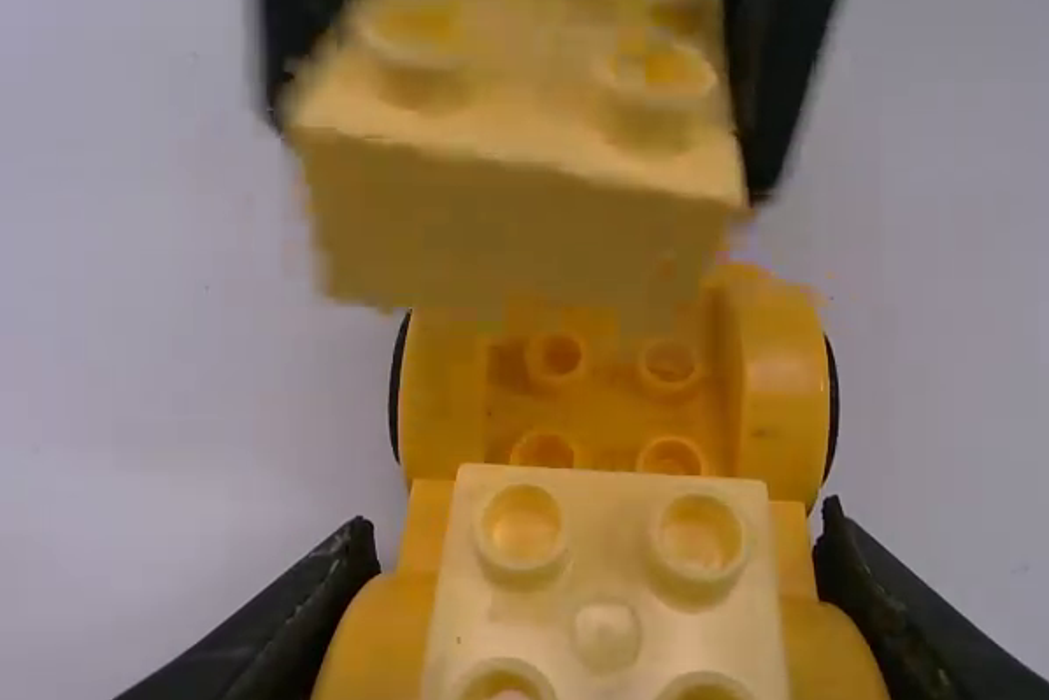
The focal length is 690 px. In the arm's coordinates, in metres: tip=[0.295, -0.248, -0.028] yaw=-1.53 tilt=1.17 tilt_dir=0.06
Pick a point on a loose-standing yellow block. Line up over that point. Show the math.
Loose-standing yellow block: at (511, 221)
Going straight down, the gripper lands at: (579, 562)
Offset right in the picture ≈ -0.002 m
Offset up in the picture ≈ 0.005 m
Picture right, in the arm's axes = (cos(yaw), sin(yaw)) = (cos(-1.53), sin(-1.53)) = (0.041, -0.999)
Picture up, in the arm's axes = (-sin(yaw), cos(yaw)) = (0.999, 0.041)
Move = offset right * picture right + offset up * picture up = -0.002 * (0.041, -0.999) + 0.005 * (0.999, 0.041) = (0.005, 0.002) m
Goal = tip + move = (0.295, -0.248) + (0.005, 0.002) = (0.300, -0.246) m
Distance to move = sqrt(0.005^2 + 0.002^2) = 0.005 m
Lined up before moving (within 0.02 m)? 0.005 < 0.02, so yes
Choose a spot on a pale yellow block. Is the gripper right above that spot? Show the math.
Pale yellow block: at (606, 635)
Going straight down, the gripper lands at: (579, 562)
Offset right in the picture ≈ 0.004 m
Offset up in the picture ≈ -0.018 m
Picture right, in the arm's axes = (cos(yaw), sin(yaw)) = (cos(-1.53), sin(-1.53)) = (0.041, -0.999)
Picture up, in the arm's axes = (-sin(yaw), cos(yaw)) = (0.999, 0.041)
Move = offset right * picture right + offset up * picture up = 0.004 * (0.041, -0.999) + (-0.018) * (0.999, 0.041) = (-0.018, -0.005) m
Goal = tip + move = (0.295, -0.248) + (-0.018, -0.005) = (0.277, -0.253) m
Distance to move = sqrt((-0.018)^2 + (-0.005)^2) = 0.019 m
Lined up (within 0.02 m)? 0.019 < 0.02, so yes
